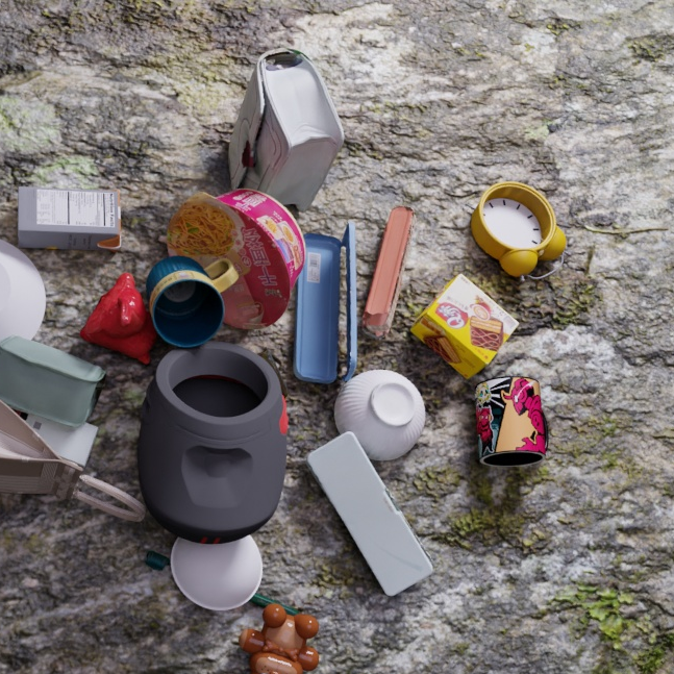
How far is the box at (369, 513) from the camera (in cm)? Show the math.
Endpoints: (328, 442), (413, 585)
Real size ~ 20.1 cm
Size in pixels = sqrt((413 - 328)**2 + (585 - 442)**2) = 166 px
Focal length ~ 960 px
Depth = focal length * real size / size in pixels = 960 * 20.1 / 166 = 116.2 cm
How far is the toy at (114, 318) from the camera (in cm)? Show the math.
Endpoints: (131, 274), (103, 347)
Real size ~ 9.3 cm
Size in pixels = sqrt((131 - 103)**2 + (347 - 274)**2) = 78 px
Depth = focal length * real size / size in pixels = 960 * 9.3 / 78 = 114.5 cm
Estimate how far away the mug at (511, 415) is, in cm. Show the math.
Endpoints: (510, 377), (510, 465)
Real size ~ 11.5 cm
Size in pixels = 465 - 377 = 88 px
Depth = focal length * real size / size in pixels = 960 * 11.5 / 88 = 125.5 cm
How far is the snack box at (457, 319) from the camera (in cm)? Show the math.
Endpoints: (433, 300), (496, 354)
Real size ~ 10.9 cm
Size in pixels = sqrt((496 - 433)**2 + (354 - 300)**2) = 83 px
Depth = focal length * real size / size in pixels = 960 * 10.9 / 83 = 126.1 cm
